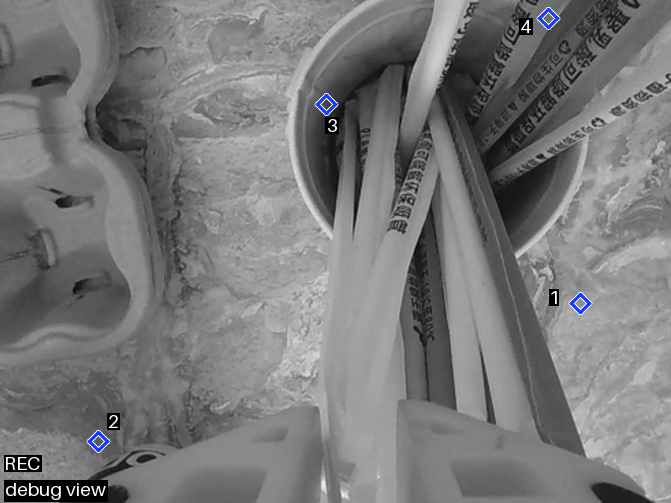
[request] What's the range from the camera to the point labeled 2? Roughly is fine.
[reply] Around 317 millimeters.
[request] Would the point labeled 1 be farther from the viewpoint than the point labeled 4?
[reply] Yes.
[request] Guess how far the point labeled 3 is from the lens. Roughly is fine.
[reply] Around 201 millimeters.
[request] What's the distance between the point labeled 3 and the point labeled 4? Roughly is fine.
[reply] Around 85 millimeters.
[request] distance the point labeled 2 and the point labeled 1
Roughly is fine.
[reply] Around 282 millimeters.
